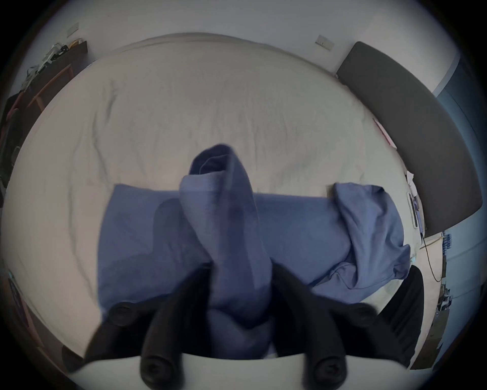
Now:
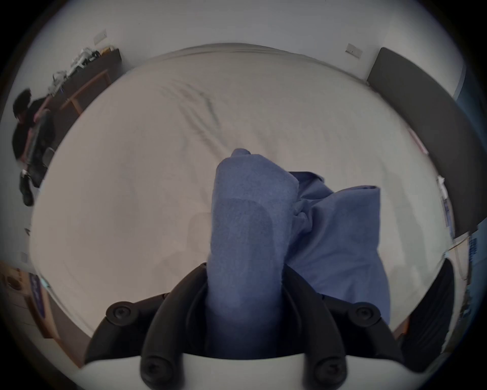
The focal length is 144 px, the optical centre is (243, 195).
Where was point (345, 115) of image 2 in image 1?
[272, 94]
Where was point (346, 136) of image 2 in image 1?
[253, 115]
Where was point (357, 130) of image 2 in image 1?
[280, 110]
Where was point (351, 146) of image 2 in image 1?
[255, 127]
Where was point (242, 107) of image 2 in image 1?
[134, 100]
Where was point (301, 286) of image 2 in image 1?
on the gripper
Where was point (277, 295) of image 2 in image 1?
on the gripper
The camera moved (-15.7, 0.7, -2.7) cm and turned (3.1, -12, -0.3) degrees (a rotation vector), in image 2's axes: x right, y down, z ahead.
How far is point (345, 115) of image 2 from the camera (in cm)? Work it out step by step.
In image 1: (272, 94)
Lens distortion: too large to triangulate
Depth by eye ≈ 28.9 cm
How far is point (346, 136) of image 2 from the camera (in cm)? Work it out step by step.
In image 1: (253, 115)
Lens distortion: too large to triangulate
Depth by eye ≈ 24.2 cm
